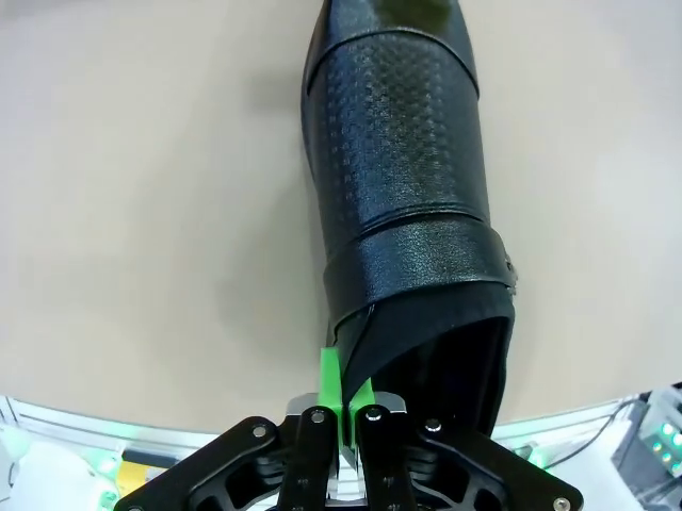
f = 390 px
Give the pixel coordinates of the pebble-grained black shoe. (405,160)
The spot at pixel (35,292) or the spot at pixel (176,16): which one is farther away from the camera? the spot at pixel (35,292)
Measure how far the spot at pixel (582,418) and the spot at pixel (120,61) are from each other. 27.8 inches
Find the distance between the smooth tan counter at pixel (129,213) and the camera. 7.6 inches
